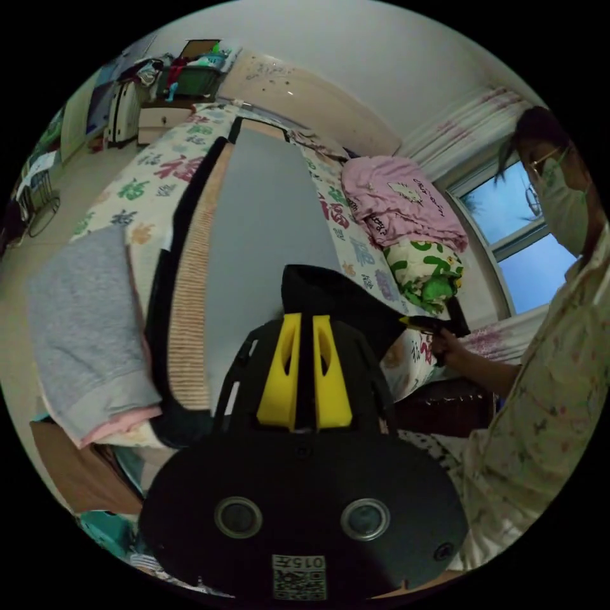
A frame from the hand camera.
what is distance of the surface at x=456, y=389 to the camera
26.9 in
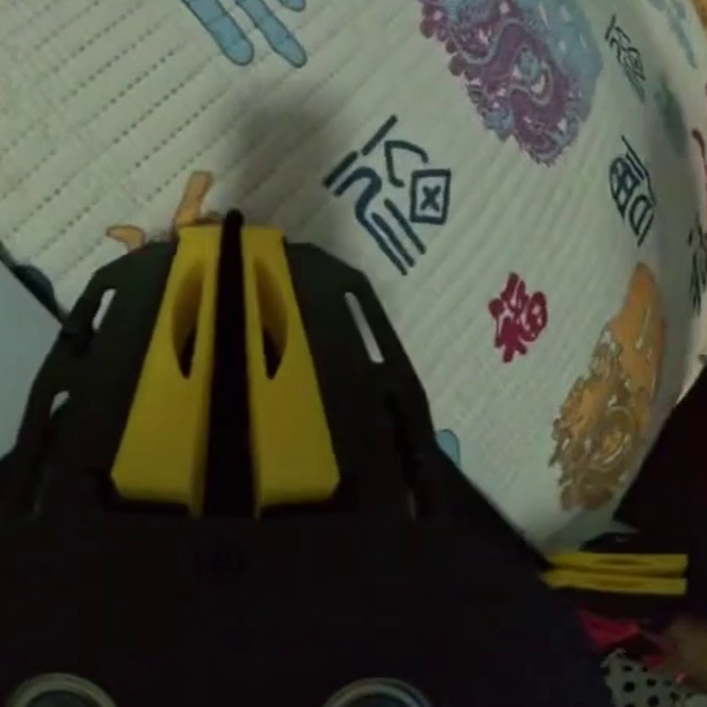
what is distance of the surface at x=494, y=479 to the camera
10.9 in
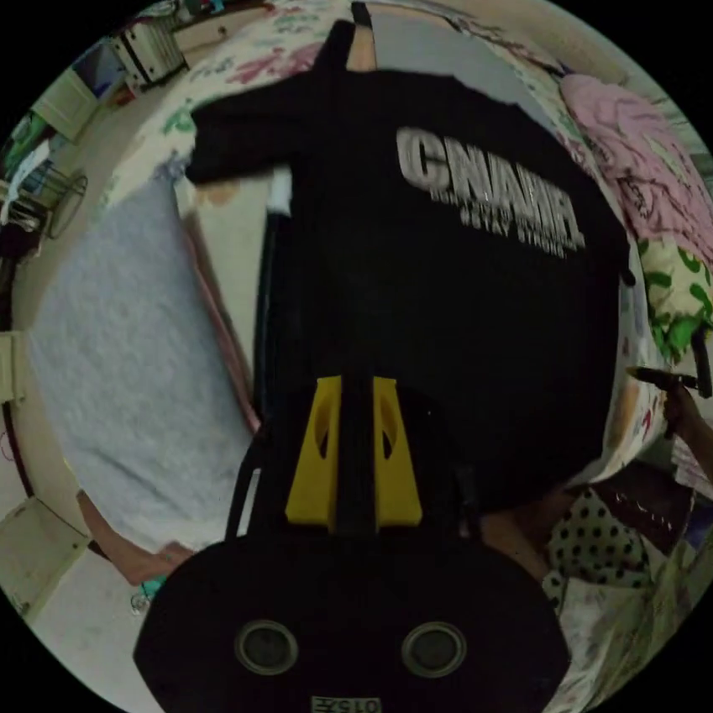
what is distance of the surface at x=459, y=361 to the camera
9.3 in
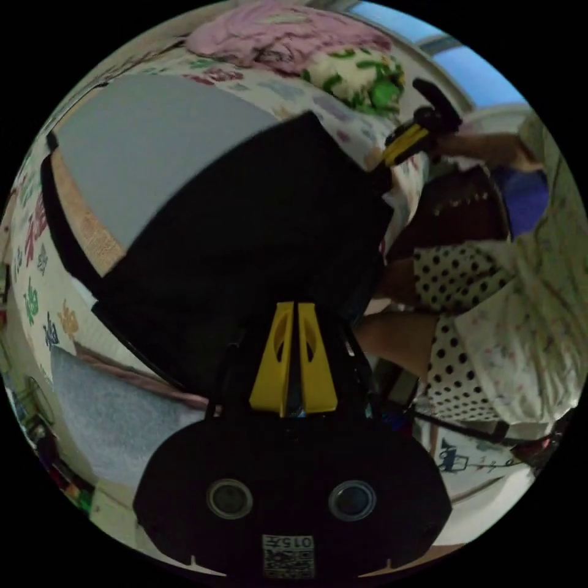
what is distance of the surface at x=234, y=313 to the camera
10.3 in
